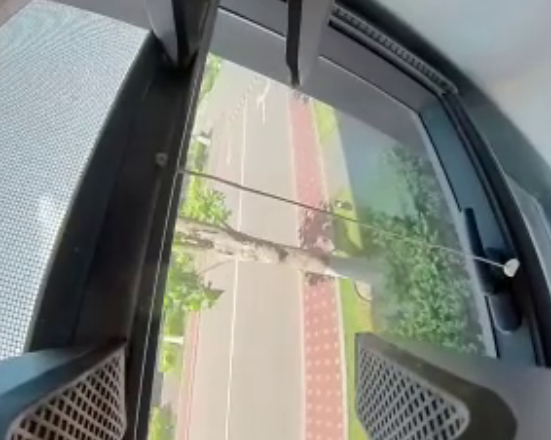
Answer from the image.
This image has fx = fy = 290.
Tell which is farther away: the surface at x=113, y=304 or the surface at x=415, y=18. The surface at x=415, y=18
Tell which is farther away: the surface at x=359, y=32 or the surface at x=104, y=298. The surface at x=359, y=32
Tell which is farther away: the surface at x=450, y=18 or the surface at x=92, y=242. The surface at x=450, y=18
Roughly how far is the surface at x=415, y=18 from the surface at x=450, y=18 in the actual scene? 7.0 cm
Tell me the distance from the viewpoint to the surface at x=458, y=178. 46.8 cm
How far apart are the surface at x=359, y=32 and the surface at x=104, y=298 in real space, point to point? 50.0 cm
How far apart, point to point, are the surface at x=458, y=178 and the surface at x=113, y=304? 53.5 cm
